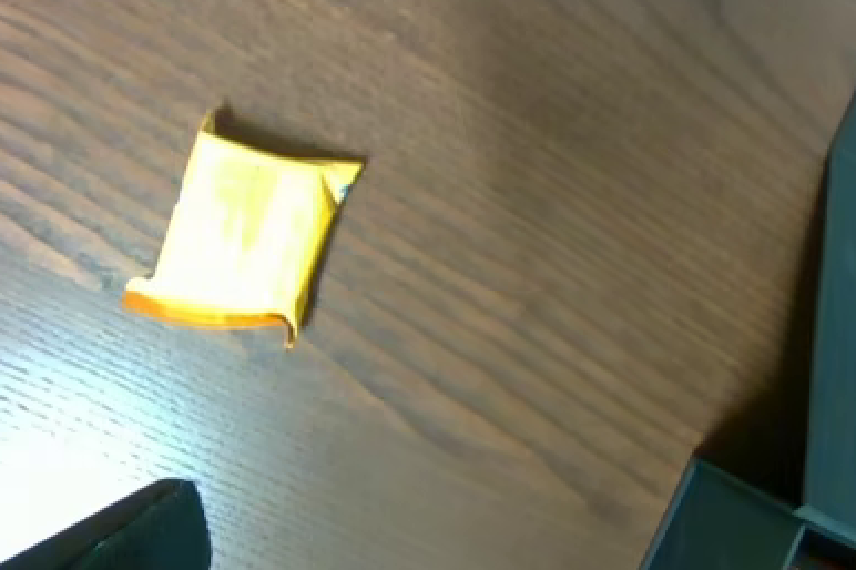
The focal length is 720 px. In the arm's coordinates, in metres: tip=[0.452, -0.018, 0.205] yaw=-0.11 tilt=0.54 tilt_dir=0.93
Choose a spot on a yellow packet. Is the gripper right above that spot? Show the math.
Yellow packet: pixel (256, 207)
Where the gripper would land: (379, 346)
Offset right in the image ≈ -0.047 m
Offset up in the image ≈ 0.055 m
Image right, in the arm's axes = (cos(yaw), sin(yaw)) = (cos(-0.11), sin(-0.11)) = (0.994, -0.110)
Image up, in the arm's axes = (-sin(yaw), cos(yaw)) = (0.110, 0.994)
Move = offset right × image right + offset up × image up = -0.047 × (0.994, -0.110) + 0.055 × (0.110, 0.994) = (-0.041, 0.060) m
New position = tip + move = (0.452, -0.018) + (-0.041, 0.060) = (0.411, 0.042) m
Length of the move = √((-0.041)² + 0.060²) = 0.073 m
Lined up (within 0.02 m)? 0.073 ≥ 0.02, so no
